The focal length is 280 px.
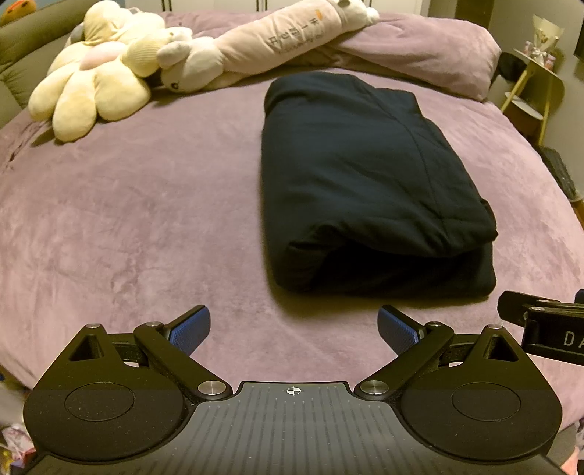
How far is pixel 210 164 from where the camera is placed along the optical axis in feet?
1.343

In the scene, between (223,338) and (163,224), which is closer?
(223,338)

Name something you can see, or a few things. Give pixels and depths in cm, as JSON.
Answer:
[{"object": "long pink rabbit plush", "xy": [270, 38], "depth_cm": 56.8}, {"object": "purple bed cover", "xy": [145, 219], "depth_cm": 34.0}, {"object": "dark navy garment", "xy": [369, 175], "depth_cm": 24.0}]

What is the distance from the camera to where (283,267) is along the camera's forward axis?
237mm

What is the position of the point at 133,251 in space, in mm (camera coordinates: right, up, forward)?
(-201, -17, 308)

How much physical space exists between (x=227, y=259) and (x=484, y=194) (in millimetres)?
409

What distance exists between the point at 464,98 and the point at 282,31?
0.549m

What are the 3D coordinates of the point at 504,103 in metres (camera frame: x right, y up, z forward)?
(1.635, 1.045, 1.458)

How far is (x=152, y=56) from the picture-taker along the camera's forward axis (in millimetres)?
495

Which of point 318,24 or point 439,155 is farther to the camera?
point 318,24

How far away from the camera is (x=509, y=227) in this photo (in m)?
0.326

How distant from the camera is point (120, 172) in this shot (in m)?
0.406

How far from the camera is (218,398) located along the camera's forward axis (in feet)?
0.191

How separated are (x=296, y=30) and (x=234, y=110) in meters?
0.308

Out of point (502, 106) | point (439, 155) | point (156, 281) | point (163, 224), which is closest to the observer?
point (439, 155)

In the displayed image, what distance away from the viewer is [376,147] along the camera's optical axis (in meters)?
0.251

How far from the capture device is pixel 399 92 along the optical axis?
1.161 ft

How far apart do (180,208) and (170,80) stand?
0.441 m
